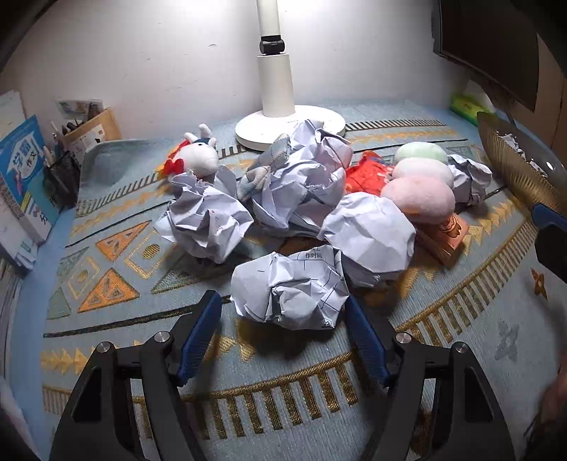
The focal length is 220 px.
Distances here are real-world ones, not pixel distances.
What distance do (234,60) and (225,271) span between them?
33.2cm

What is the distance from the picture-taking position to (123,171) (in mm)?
268

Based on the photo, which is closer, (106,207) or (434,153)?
(434,153)

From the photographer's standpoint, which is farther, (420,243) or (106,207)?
(106,207)

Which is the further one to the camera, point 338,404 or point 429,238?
point 429,238

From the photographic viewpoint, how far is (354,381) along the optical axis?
0.10 metres

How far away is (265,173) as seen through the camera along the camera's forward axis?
14.5cm

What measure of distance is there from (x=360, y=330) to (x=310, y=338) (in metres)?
0.03

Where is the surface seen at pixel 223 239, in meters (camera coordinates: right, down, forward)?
(-0.036, 0.002, 0.133)

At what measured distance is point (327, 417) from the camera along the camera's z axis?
8.4 centimetres

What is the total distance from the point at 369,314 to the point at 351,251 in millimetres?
33

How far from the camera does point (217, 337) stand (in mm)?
120

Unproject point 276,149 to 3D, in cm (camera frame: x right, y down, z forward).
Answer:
(-0.3, -6.1, 14.4)

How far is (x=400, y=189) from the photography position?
125mm

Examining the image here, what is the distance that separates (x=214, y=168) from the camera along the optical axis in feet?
0.69

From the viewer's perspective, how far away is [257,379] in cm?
10.2

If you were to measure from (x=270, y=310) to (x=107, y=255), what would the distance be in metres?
0.19

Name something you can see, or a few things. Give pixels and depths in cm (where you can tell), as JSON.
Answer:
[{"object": "pen holder", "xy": [60, 177]}, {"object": "crumpled paper ball", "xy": [291, 287], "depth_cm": 9.8}, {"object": "dark monitor", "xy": [488, 46]}, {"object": "white lamp", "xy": [276, 88], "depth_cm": 25.8}, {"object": "red packet", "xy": [368, 174], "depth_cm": 16.8}, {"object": "plush bunny", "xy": [198, 156], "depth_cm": 20.3}]
